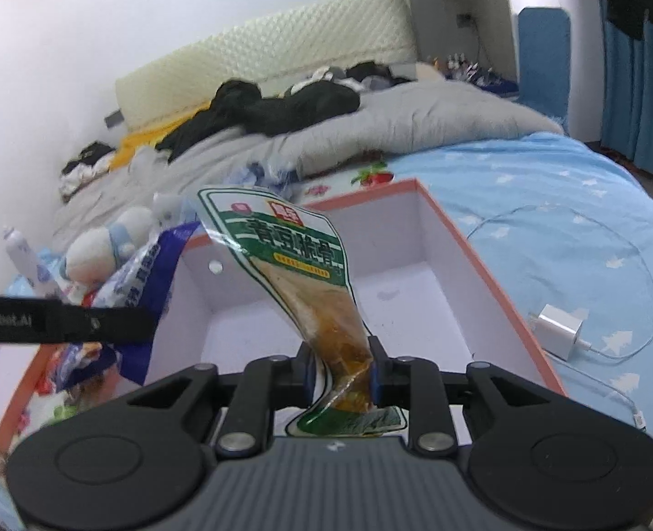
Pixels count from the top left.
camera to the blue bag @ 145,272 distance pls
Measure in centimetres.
approximately 17.7cm
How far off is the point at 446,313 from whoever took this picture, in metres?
approximately 0.342m
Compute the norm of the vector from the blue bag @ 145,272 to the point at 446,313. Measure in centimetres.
approximately 28.8cm
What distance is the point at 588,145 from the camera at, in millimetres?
approximately 1567mm
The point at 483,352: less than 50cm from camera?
yes
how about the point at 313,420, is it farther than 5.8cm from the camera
yes
